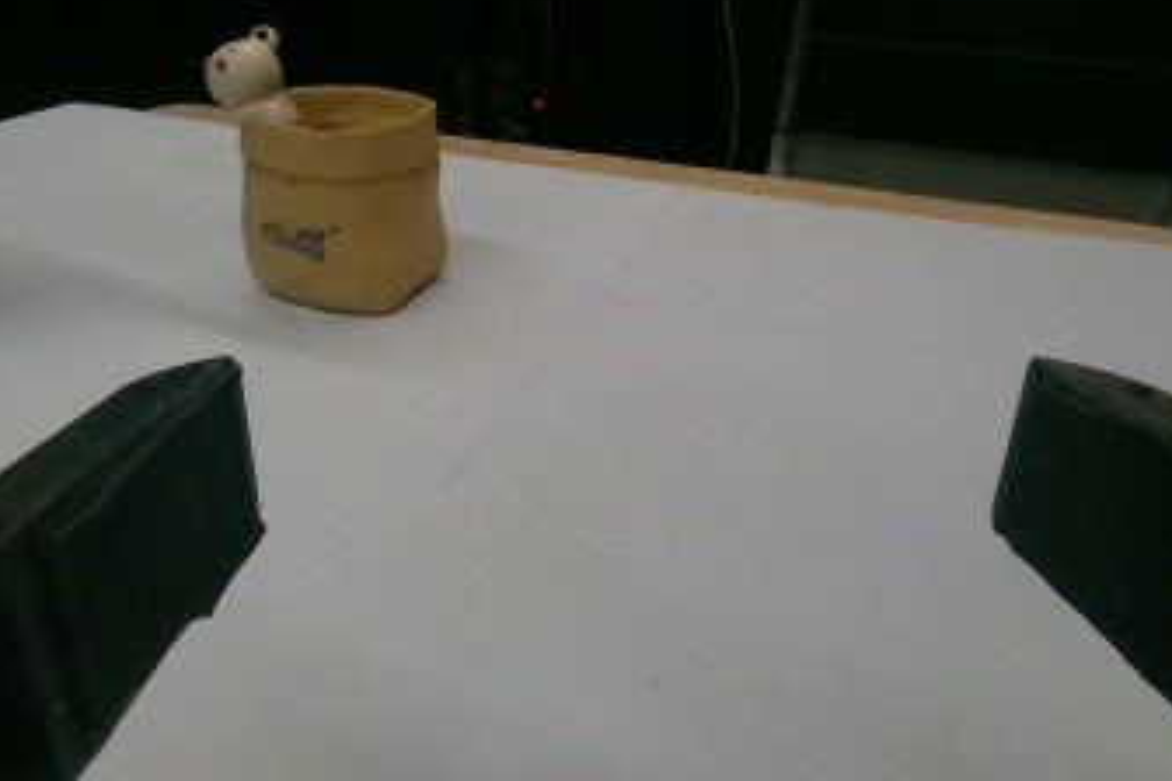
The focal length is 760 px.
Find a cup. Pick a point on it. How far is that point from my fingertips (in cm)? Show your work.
Where the fingertips would meet: pixel (620, 406), depth ~ 11.2 cm
Cup: pixel (340, 207), depth ~ 28.7 cm
Ahead = object depth - fingertip depth = 28.7 - 11.2 = 17.5 cm
Right of the fingertips ~ -9.2 cm
Down from the fingertips ~ -6.5 cm
Distance = sqrt(ahead**2 + right**2 + down**2) = sqrt(17.5**2 + (-9.2)**2 + (-6.5)**2) = 20.8 cm
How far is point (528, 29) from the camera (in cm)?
200.3
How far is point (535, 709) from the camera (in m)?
0.164
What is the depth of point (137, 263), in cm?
35.5
